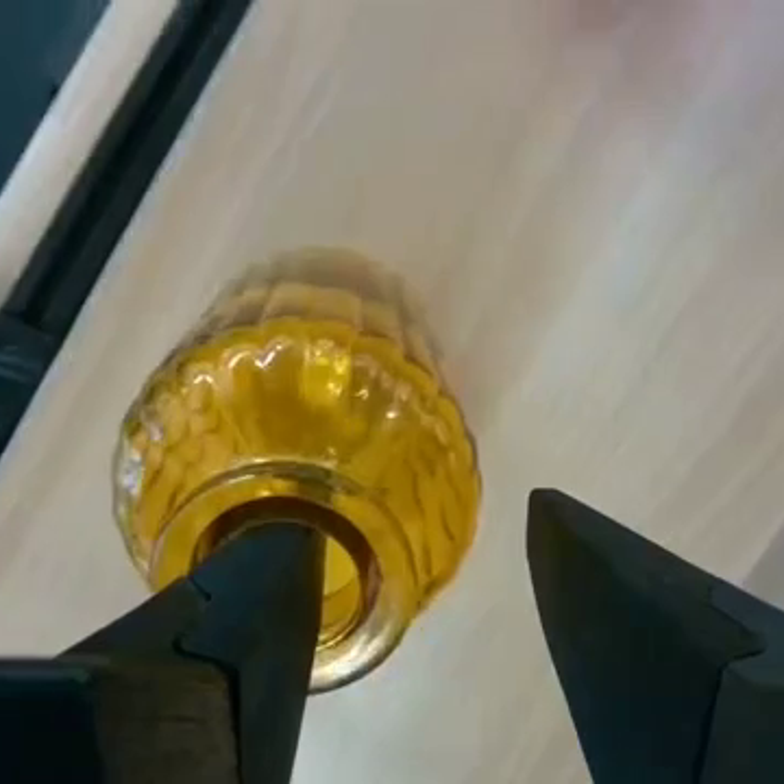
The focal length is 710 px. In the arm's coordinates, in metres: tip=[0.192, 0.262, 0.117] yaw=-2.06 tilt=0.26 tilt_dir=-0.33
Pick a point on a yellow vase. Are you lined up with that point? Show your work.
Yellow vase: pixel (292, 423)
Where the gripper would land: (437, 521)
Error right in the picture ≈ -0.022 m
Error up in the picture ≈ 0.016 m
Picture right, in the arm's axes = (cos(yaw), sin(yaw)) = (cos(-2.06), sin(-2.06)) = (-0.470, -0.883)
Picture up, in the arm's axes = (-sin(yaw), cos(yaw)) = (0.883, -0.470)
Move = error right × picture right + error up × picture up = -0.022 × (-0.470, -0.883) + 0.016 × (0.883, -0.470) = (0.024, 0.012) m
Target = tip + move = (0.192, 0.262) + (0.024, 0.012) = (0.216, 0.274) m
Length of the move = √(0.024² + 0.012²) = 0.027 m
Lined up (within 0.02 m)? 0.027 ≥ 0.02, so no
